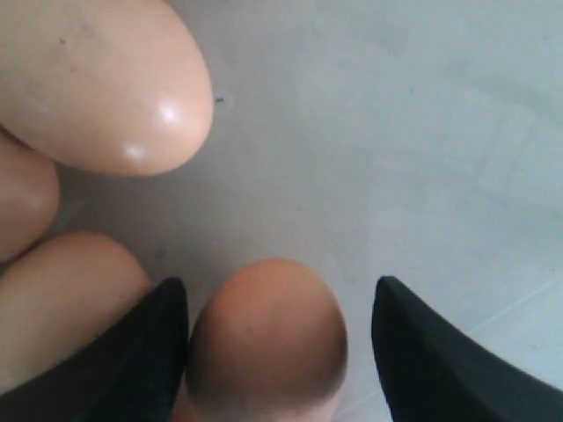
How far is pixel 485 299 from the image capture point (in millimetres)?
149

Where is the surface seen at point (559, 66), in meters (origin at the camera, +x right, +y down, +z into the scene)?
(0.083, -0.038, 0.130)

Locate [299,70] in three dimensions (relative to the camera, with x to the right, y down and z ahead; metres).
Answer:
(0.006, -0.035, 0.125)

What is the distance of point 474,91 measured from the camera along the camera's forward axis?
0.13m

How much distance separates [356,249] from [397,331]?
0.04 metres

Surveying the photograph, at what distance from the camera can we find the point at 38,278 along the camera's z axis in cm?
10.1

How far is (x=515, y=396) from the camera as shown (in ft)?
0.22

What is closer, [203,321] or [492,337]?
[203,321]

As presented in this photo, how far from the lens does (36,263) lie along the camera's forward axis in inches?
4.03

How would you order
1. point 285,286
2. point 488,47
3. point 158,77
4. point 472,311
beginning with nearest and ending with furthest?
point 158,77
point 285,286
point 488,47
point 472,311

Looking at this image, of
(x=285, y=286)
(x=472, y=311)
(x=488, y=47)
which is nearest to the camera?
(x=285, y=286)

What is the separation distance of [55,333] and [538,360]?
158 mm

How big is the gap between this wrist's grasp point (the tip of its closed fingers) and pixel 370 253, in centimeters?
3.9

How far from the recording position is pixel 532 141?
0.445ft

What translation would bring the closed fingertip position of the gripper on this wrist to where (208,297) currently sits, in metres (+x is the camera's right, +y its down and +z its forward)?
(-0.023, 0.002, 0.022)

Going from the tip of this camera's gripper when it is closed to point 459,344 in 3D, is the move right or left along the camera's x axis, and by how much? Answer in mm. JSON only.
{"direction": "right", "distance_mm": 35}

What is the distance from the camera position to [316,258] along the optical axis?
141mm

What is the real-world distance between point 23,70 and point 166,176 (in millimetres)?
54

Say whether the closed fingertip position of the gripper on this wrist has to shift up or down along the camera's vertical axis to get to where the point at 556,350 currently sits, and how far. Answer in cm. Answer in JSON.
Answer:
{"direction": "down", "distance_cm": 2.4}

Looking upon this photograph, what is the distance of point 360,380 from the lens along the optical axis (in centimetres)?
15.5

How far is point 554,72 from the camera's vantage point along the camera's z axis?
0.429 ft

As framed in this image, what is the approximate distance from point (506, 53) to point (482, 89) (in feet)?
0.04

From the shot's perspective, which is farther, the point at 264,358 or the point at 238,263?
the point at 238,263

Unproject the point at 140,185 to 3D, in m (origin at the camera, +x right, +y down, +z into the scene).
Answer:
(-0.042, -0.002, 0.131)

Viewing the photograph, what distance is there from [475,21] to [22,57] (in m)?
0.12

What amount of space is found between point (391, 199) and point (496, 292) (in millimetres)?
51

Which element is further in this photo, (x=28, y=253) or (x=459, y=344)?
(x=28, y=253)
